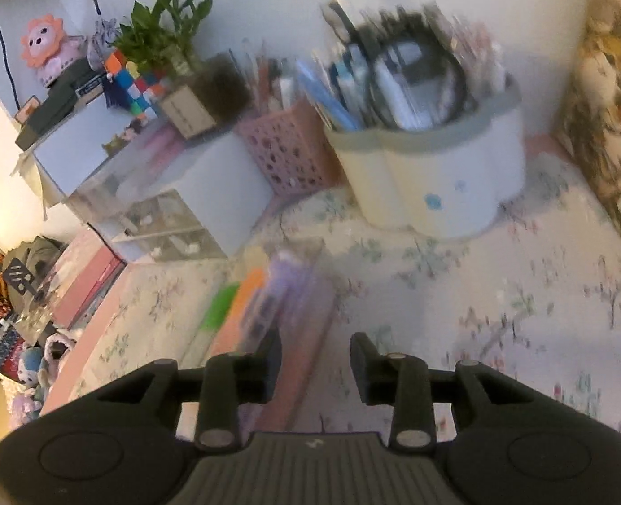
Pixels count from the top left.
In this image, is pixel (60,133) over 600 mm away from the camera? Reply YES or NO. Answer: NO
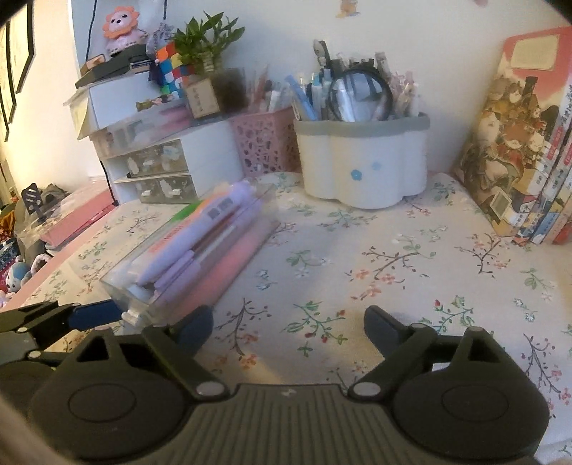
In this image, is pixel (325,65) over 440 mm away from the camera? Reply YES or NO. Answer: NO
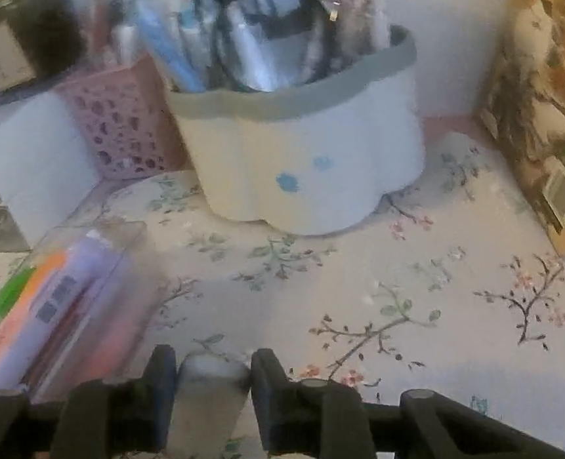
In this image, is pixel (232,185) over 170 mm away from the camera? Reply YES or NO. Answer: YES
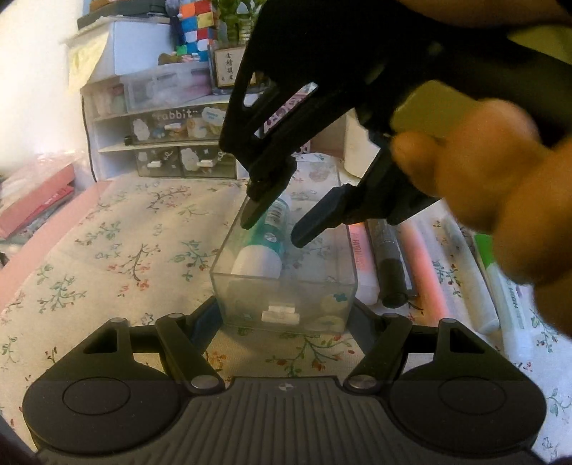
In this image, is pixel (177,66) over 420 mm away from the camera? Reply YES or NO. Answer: NO
